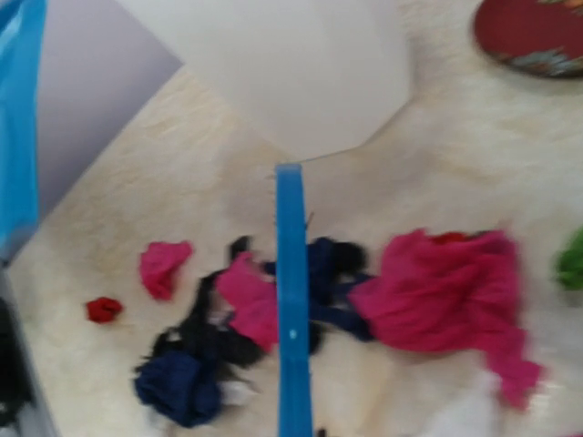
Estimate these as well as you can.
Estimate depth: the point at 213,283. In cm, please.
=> about 36.2 cm
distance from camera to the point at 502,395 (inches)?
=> about 8.7 in
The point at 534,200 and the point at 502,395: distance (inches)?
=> about 5.0 in
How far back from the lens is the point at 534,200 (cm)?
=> about 27.6 cm
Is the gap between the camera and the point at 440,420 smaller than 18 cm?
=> no
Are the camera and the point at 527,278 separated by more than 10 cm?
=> yes
